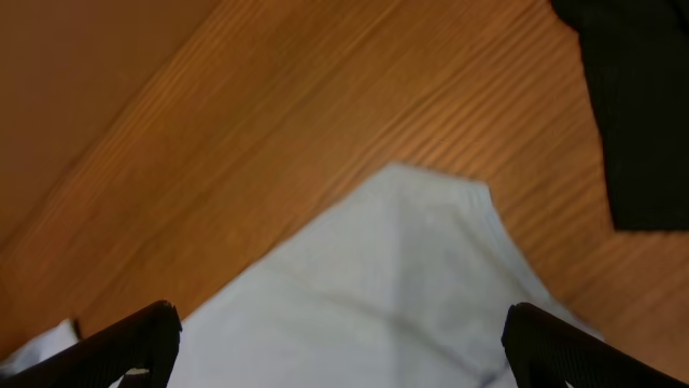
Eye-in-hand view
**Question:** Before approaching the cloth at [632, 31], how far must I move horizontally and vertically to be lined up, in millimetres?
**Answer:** right by 211 millimeters, up by 73 millimeters

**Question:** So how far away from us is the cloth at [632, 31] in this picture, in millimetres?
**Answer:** 252 millimeters

